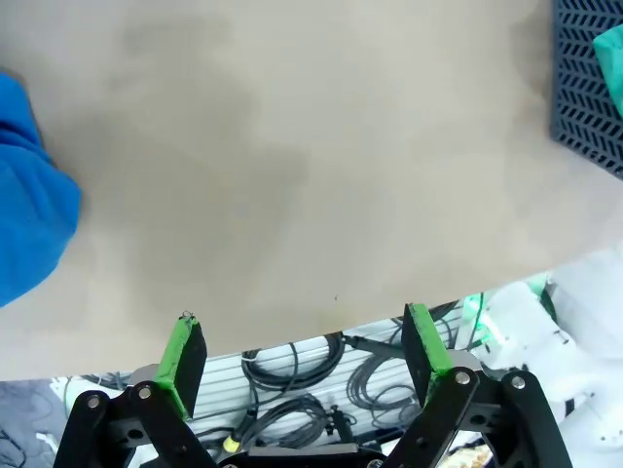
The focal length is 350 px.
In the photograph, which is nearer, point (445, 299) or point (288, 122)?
point (288, 122)

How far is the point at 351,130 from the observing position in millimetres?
285

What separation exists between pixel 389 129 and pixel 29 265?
30.6cm

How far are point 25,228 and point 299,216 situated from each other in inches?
8.78

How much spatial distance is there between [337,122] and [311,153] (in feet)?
0.111

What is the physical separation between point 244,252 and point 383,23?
23.1 centimetres

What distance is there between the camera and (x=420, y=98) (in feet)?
0.926

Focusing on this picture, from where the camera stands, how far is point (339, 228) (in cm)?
32.9

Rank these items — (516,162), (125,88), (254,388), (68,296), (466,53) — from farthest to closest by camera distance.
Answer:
(254,388) > (516,162) > (68,296) > (466,53) > (125,88)

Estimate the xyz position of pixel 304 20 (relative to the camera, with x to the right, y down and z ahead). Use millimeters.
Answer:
(-5, -167, 231)

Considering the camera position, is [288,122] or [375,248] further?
[375,248]

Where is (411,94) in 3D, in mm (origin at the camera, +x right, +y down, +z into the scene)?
(86, -128, 279)

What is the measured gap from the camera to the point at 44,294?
28.8 centimetres

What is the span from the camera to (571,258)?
45.3 cm

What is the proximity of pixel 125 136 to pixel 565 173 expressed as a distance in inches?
19.03

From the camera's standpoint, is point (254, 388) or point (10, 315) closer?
point (10, 315)

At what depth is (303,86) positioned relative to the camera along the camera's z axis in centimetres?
25.8

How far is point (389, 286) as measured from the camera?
38.0 cm

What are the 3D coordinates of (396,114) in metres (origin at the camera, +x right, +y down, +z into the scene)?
(0.073, -0.110, 0.286)

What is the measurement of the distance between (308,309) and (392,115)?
21.1 cm

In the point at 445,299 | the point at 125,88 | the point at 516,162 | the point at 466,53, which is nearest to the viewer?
the point at 125,88

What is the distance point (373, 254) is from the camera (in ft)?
1.159

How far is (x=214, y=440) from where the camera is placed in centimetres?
67.1
